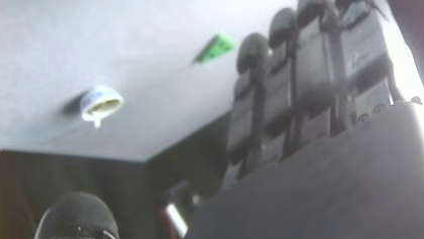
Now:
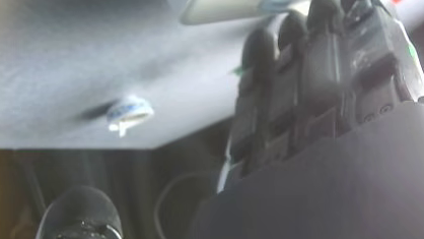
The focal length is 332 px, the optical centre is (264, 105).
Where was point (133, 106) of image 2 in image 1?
[102, 93]
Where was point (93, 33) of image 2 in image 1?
[46, 8]
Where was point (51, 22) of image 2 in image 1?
out of view
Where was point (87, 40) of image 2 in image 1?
[43, 16]
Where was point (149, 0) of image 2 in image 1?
out of view
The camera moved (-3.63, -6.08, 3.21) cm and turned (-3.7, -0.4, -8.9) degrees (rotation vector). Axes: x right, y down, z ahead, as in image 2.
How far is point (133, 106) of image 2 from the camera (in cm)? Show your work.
Match in image 1: (102, 93)
Lens distortion: small
Corrected for the turn = (102, 93) rotated by (3.7, 0.4, 8.9) degrees = (109, 47)
Disparity in y = 47 - 106 = -59 px
Pixels from centre = 47 - 105 = -58 px
Depth = (focal length * move down - pixels from centre * move ahead) / disparity = (332 * (-6.08) - (-58) * 3.21) / (-59) = (-2018.56 - (-186.18)) / (-59) = -1832.38 / (-59) = 31.1 cm
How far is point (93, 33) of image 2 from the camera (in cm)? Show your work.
Match in image 1: (46, 8)
Lens distortion: small
Corrected for the turn = (46, 8) rotated by (3.7, 0.4, 8.9) degrees = (64, -49)
Disparity in y = -49 - 33 = -82 px
Pixels from centre = -49 - 105 = -154 px
Depth = (focal length * move down - pixels from centre * move ahead) / disparity = (332 * (-6.08) - (-154) * 3.21) / (-82) = (-2018.56 - (-494.34)) / (-82) = -1524.22 / (-82) = 18.6 cm
